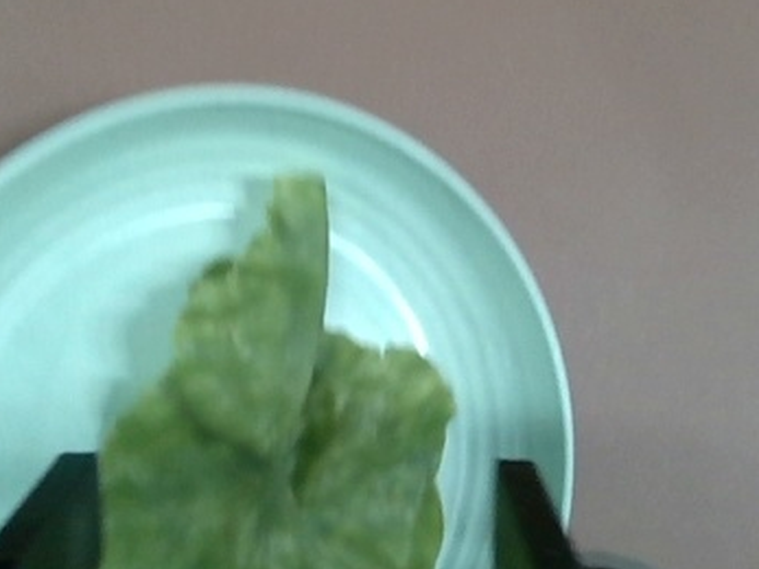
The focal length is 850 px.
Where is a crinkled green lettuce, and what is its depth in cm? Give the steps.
Pixel: (272, 521)
Edge pixels: (109, 434), (439, 457)
Span in the image = √((439 − 109)² + (457 − 434)²) = 331 px
Real span ≈ 8.6 cm
Depth = focal length × real span / span in the image = 850 × 8.6 / 331 = 22.1 cm
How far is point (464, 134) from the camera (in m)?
0.284
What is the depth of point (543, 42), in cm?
30.3
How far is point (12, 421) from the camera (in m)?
0.205
